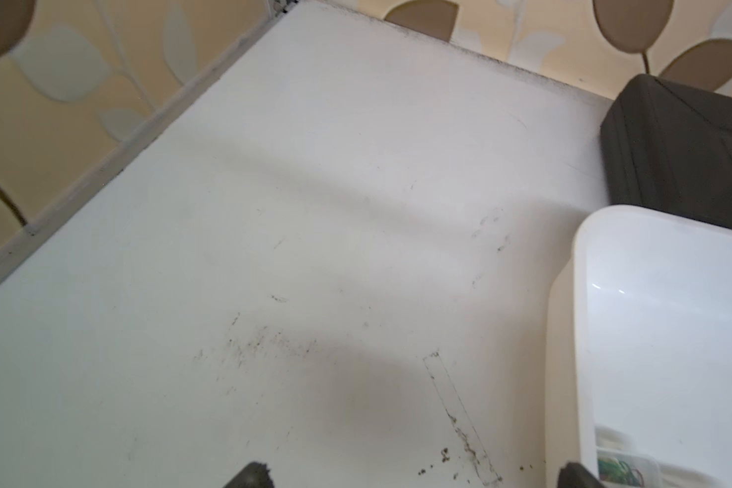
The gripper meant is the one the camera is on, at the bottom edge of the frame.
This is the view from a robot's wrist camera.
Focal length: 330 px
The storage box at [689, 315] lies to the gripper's right.
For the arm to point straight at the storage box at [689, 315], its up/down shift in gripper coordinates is 5.0cm down.
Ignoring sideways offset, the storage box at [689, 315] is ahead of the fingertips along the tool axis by 17.2cm.
